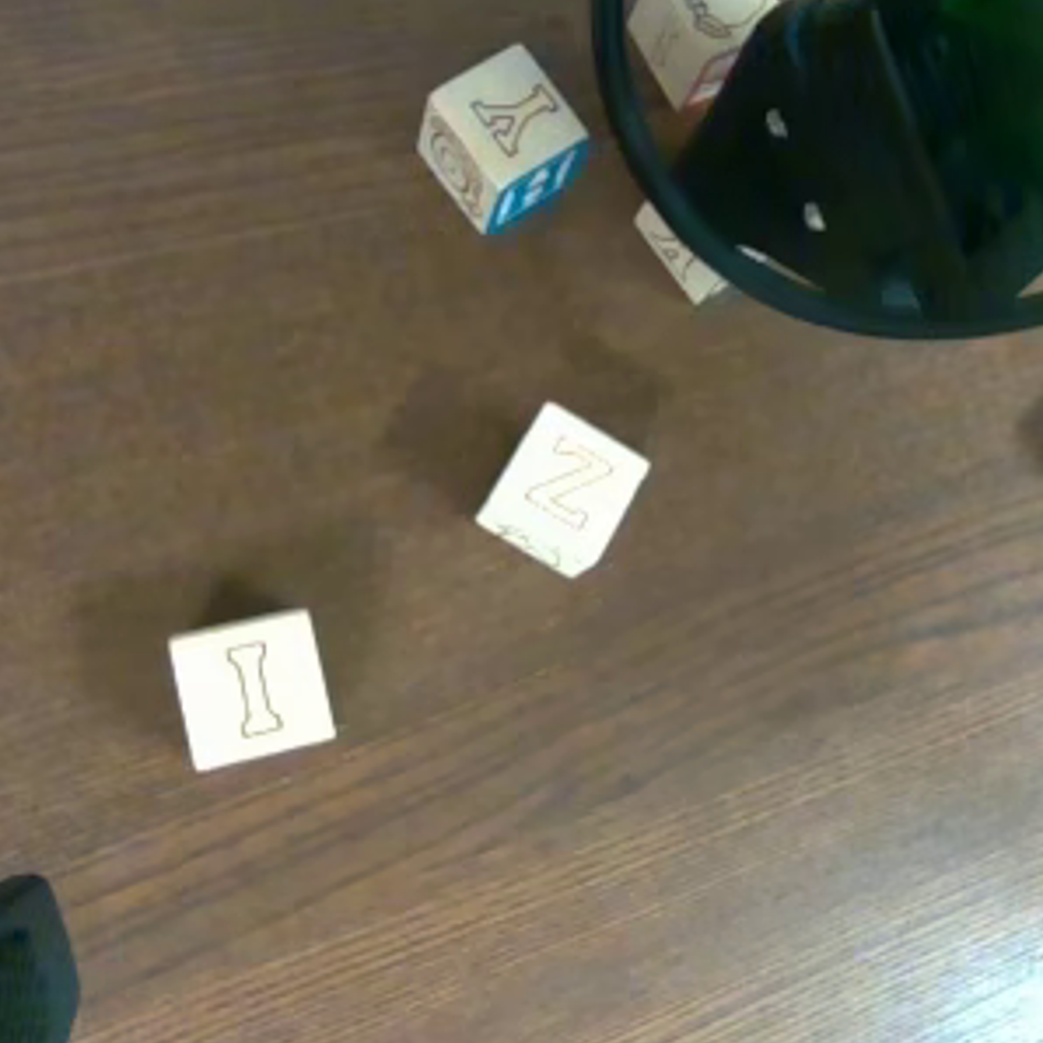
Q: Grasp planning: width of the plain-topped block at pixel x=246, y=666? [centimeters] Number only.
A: 2.9
